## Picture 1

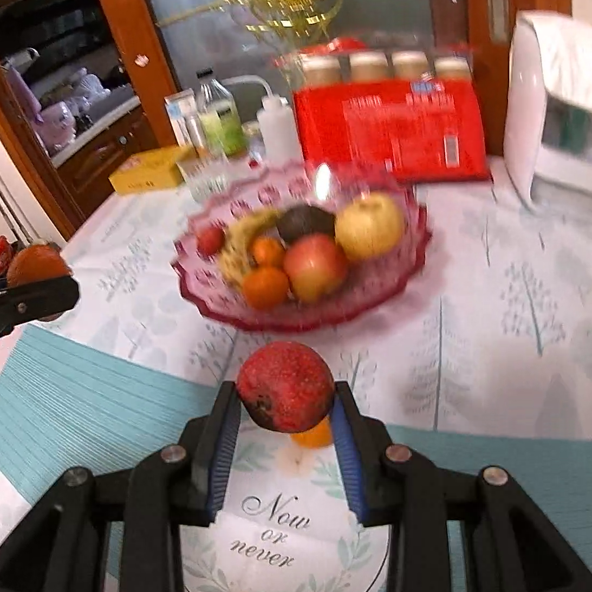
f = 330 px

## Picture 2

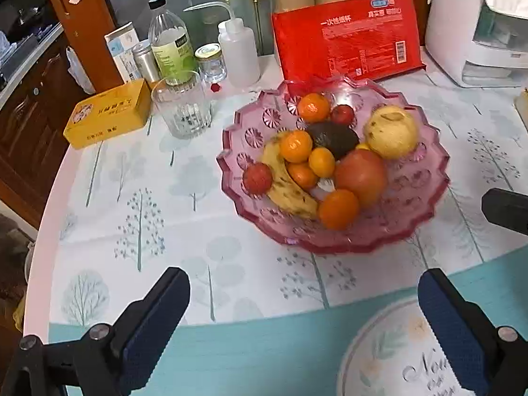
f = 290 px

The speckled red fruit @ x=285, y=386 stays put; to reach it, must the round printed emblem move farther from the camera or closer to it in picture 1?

closer

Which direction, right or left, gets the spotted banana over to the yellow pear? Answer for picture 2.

right

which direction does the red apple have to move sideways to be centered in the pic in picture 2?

left

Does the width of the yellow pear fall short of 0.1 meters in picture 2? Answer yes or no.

yes

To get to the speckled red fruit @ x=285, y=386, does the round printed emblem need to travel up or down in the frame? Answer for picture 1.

up

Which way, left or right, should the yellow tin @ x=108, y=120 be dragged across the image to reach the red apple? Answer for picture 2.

right

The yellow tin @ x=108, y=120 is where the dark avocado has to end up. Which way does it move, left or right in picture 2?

left

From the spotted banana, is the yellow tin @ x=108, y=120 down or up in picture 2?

up

